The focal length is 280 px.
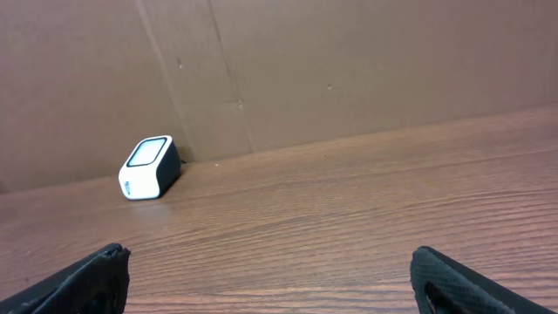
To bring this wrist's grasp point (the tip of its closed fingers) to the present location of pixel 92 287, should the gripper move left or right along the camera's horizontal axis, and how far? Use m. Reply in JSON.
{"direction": "left", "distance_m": 0.051}

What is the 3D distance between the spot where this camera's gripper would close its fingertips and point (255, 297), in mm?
242

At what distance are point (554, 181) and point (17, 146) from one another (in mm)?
1106

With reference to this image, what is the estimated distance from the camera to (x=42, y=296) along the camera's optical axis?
0.204ft

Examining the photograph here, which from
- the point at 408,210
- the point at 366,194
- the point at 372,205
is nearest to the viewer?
the point at 408,210

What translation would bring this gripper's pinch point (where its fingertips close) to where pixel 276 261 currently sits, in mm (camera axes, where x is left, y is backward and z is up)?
(-1, -249, -93)

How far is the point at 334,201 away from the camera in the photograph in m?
0.423

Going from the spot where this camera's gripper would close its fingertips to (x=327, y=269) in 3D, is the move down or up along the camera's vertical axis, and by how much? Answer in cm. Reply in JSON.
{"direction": "down", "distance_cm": 9.2}

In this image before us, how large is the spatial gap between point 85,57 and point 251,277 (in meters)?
0.590

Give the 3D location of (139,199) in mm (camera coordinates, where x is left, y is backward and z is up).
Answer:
(278, -571, -88)

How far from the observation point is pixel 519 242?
0.291 m

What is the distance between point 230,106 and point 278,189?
0.235 metres

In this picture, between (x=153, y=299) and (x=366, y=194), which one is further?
(x=366, y=194)

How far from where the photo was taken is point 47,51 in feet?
2.000

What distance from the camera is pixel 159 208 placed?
52.3cm

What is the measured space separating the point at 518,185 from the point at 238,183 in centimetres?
42.7

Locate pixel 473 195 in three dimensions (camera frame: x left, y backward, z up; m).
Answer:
(-0.259, -0.368, -0.053)

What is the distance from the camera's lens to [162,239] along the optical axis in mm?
437

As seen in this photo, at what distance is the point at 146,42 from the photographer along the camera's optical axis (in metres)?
0.576

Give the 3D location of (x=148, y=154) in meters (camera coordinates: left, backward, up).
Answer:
(0.263, -0.579, 0.002)

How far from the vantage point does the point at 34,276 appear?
0.425 metres

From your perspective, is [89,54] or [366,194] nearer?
[366,194]

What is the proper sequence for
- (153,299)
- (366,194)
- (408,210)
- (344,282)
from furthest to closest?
1. (366,194)
2. (408,210)
3. (153,299)
4. (344,282)

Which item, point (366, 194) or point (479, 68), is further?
point (479, 68)

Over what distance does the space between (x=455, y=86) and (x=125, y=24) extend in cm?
66.9

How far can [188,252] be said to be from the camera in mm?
395

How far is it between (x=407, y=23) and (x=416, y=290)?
54.2 cm
